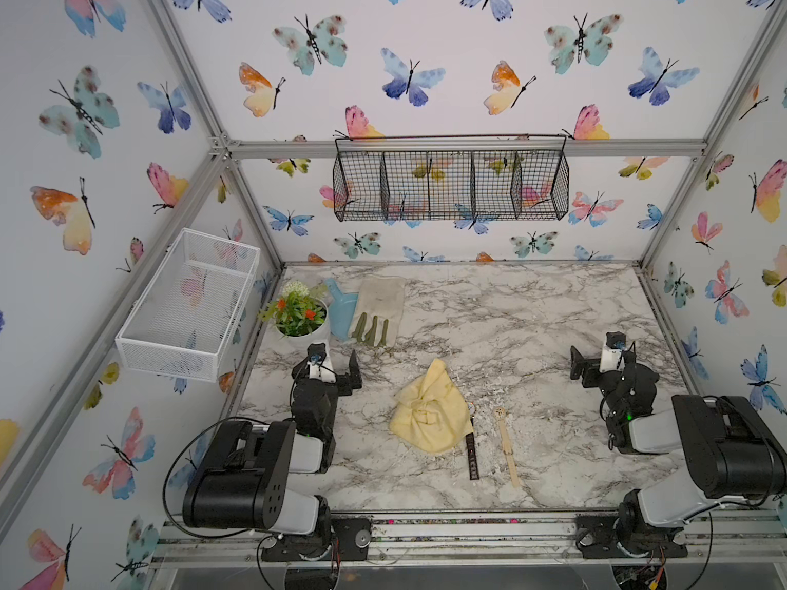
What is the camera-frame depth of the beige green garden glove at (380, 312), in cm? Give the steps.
Actual span ≈ 11.9 cm
Edges: (359, 309), (401, 314)
Apparent span = √((401 - 359)² + (314 - 309)²) = 42 px
Focal length ≈ 390 px
Distance = focal length · actual span / apparent span = 390 · 11.9 / 42 = 110.5 cm
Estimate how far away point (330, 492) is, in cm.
81.5
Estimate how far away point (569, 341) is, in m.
1.06
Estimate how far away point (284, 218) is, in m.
1.14
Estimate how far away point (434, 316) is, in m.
1.10
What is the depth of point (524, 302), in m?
1.14
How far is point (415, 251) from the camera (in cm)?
124.3
